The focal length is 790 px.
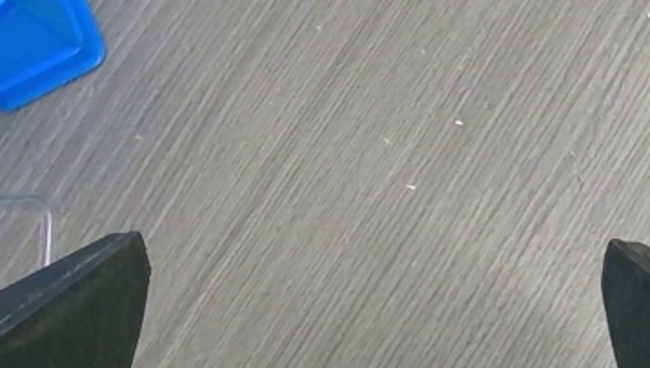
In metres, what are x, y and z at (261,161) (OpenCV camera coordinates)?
(-0.028, -0.010, 0.354)

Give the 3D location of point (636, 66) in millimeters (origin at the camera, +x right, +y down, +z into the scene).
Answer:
(134, -50, 326)

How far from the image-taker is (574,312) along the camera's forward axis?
31.5cm

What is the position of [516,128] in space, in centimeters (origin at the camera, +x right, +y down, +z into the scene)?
(8.3, -2.4, 33.3)

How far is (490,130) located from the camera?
335 millimetres

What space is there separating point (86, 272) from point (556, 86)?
0.255 m

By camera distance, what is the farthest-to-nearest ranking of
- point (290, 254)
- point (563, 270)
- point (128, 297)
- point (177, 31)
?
1. point (177, 31)
2. point (290, 254)
3. point (563, 270)
4. point (128, 297)

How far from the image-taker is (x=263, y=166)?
1.161ft

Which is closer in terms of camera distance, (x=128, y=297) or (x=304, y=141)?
(x=128, y=297)

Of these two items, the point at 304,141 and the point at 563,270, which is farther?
the point at 304,141

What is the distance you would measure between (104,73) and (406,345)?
0.621 feet

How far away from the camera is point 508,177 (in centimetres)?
33.0

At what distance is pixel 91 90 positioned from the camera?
0.378 meters

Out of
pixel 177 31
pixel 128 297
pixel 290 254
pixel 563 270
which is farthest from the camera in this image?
pixel 177 31

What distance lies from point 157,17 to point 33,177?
3.71 inches

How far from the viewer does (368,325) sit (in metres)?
0.332

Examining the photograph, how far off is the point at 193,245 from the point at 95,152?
0.218 ft

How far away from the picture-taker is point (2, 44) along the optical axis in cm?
33.3

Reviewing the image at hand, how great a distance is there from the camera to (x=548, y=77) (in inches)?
13.13

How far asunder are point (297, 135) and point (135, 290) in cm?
21.2

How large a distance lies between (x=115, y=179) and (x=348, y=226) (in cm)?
11.1

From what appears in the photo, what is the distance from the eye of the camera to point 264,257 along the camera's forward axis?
346 mm

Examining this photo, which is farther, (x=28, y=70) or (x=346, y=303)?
(x=28, y=70)
